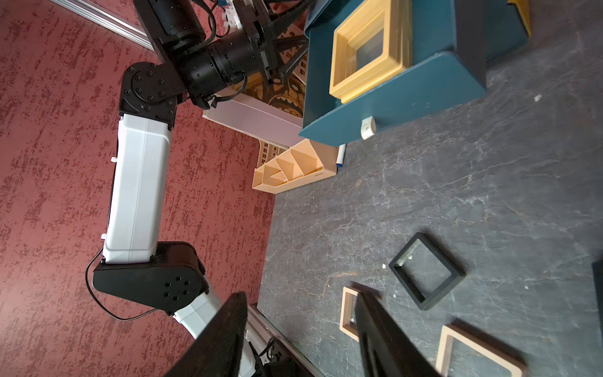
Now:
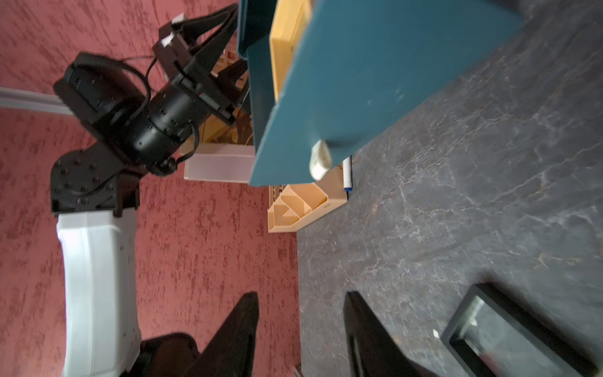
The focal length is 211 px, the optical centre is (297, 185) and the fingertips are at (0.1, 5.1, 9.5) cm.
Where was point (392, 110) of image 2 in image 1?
[420, 111]
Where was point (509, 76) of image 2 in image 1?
[470, 115]
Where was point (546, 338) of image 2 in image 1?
[446, 261]
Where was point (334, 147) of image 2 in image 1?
[377, 124]
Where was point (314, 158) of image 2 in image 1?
[365, 126]
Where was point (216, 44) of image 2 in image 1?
[289, 17]
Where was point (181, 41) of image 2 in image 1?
[263, 4]
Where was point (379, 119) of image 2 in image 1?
[412, 114]
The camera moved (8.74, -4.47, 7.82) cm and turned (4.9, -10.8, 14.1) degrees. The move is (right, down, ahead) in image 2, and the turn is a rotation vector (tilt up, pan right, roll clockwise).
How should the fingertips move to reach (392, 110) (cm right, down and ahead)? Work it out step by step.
Match in image 1: (420, 111)
Lens distortion: small
With the camera's turn undone = (420, 111) rotated by (-4.9, 10.8, -14.1) degrees = (451, 87)
Disparity in x = 451 − 392 = 59 px
Pixels from centre = 451 − 297 = 154 px
Depth = (focal length × move right − pixels from centre × move ahead) / disparity = (211 × 8.74 − 154 × 7.82) / 59 = (1844.14 − 1204.28) / 59 = 639.86 / 59 = 10.8 cm
Right of the camera ≈ 4.9 cm
Down from the camera ≈ -3.6 cm
From the fingertips = (right, down, depth) − fingertips = (4.9, -3.6, 10.8) − (0.1, 5.1, 9.5) = (4.8, -8.7, 1.3) cm
Is that point where the fingertips would close? no
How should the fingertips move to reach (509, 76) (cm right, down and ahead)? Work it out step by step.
Match in image 1: (470, 115)
Lens distortion: small
With the camera's turn undone = (470, 115) rotated by (-4.9, 10.8, -14.1) degrees = (515, 72)
Disparity in x = 515 − 509 = 6 px, too small to triangulate
Depth by eye ≈ 18.4 cm
Right of the camera ≈ 18.6 cm
Down from the camera ≈ -8.9 cm
From the fingertips = (right, down, depth) − fingertips = (18.6, -8.9, 18.4) − (0.1, 5.1, 9.5) = (18.5, -14.0, 8.9) cm
Is that point where the fingertips would close? no
